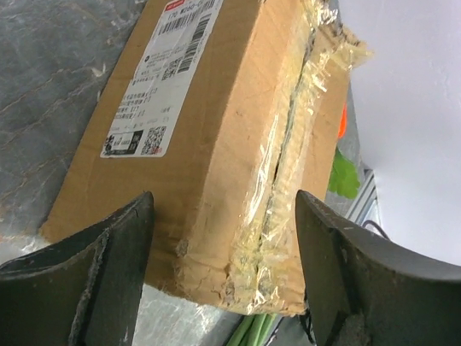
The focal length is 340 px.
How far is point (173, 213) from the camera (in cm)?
14.4
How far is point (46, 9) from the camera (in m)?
0.216
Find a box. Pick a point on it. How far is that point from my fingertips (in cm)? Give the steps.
Where the fingertips would meet: pixel (223, 201), depth ≈ 14.9 cm
Box: pixel (207, 122), depth ≈ 15.4 cm
Ahead = object depth − fingertip depth = 15.4 − 14.9 = 0.5 cm
Right of the fingertips ≈ -0.8 cm
Down from the fingertips ≈ -3.5 cm
Straight-line distance = √(ahead² + right² + down²) = √(0.5² + (-0.8)² + (-3.5)²) = 3.6 cm
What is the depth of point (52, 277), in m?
0.063
